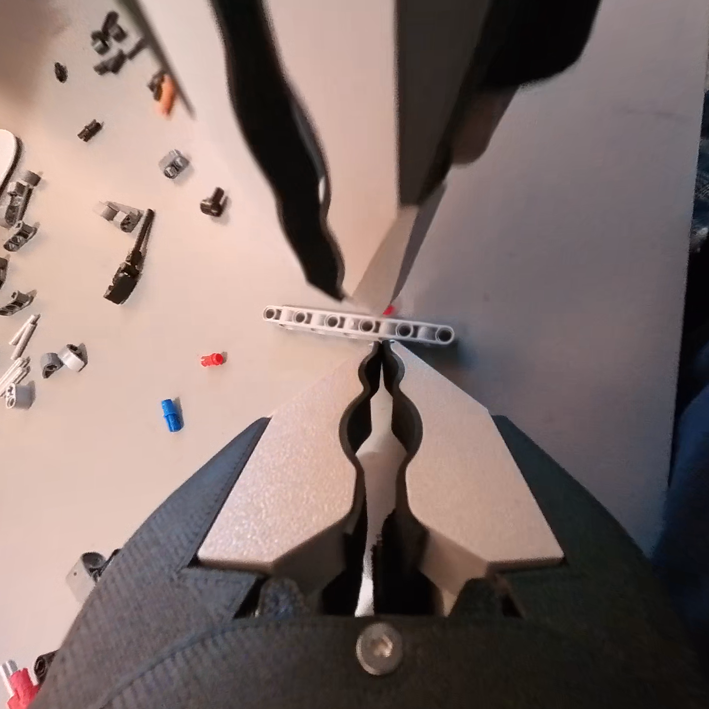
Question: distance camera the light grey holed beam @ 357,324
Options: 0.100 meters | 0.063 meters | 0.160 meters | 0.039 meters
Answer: 0.160 meters

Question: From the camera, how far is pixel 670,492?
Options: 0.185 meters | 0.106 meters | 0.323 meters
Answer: 0.106 meters

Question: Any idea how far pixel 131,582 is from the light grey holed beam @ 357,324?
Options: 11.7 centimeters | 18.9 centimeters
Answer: 11.7 centimeters

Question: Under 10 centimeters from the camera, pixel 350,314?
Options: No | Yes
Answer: No

